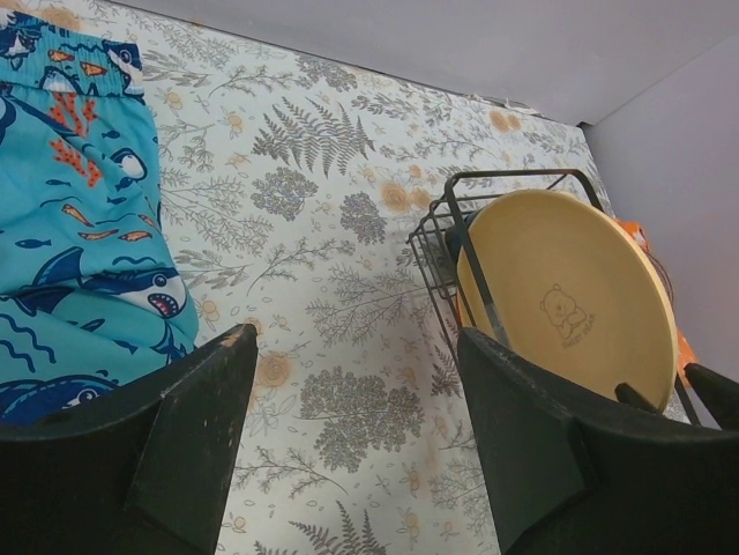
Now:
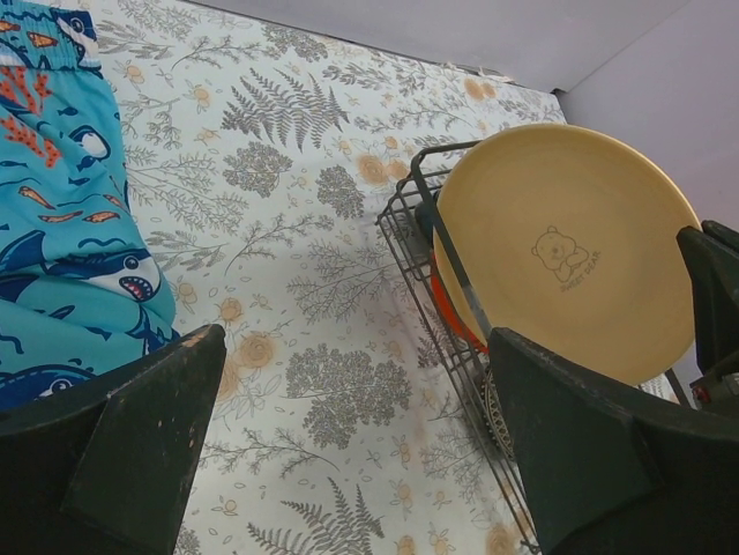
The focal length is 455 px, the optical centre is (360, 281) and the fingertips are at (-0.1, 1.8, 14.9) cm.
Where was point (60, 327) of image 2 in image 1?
[90, 339]
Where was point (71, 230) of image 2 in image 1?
[106, 248]
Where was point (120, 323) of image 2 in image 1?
[146, 337]
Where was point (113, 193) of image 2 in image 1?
[147, 213]
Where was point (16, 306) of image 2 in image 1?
[52, 318]
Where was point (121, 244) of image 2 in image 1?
[152, 263]
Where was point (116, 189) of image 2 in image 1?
[150, 209]
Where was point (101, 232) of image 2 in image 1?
[134, 251]
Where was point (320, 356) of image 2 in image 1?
[335, 379]
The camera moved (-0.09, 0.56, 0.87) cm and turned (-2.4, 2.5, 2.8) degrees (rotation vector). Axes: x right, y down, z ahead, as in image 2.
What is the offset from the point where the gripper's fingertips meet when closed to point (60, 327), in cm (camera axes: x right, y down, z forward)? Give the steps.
In image 1: (90, 339)
Lens distortion: small
With the camera's turn undone = (90, 339) rotated by (2.4, -2.5, -2.8) degrees = (67, 335)
Parallax in y = 335 - 327 = 8 px, too small to triangulate
Depth by eye ≈ 24.7 cm
Right of the camera ≈ -16.5 cm
Down from the camera ≈ 2.5 cm
From the fingertips = (right, down, depth) - fingertips = (-16.5, 2.5, 24.7) - (-0.1, 1.8, 14.9) = (-16.4, 0.7, 9.8) cm
Between the fingers? no
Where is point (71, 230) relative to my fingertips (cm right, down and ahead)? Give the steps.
In image 1: (106, 248)
Lens distortion: small
With the camera's turn undone = (106, 248) rotated by (2.4, -2.5, -2.8) degrees = (77, 241)
Parallax in y = 241 - 230 = 11 px
Pixels from centre = 241 - 281 = -40 px
Depth = (focal length * move down - pixels from centre * move ahead) / parallax = (455 * 0.56 - (-40) * 0.87) / 11 = (254.8 - (-34.8)) / 11 = 289.6 / 11 = 26.3 cm
Right of the camera ≈ -17.0 cm
Down from the camera ≈ -3.0 cm
From the fingertips = (right, down, depth) - fingertips = (-17.0, -3.0, 26.3) - (-0.1, 1.8, 14.9) = (-16.9, -4.8, 11.4) cm
Between the fingers? no
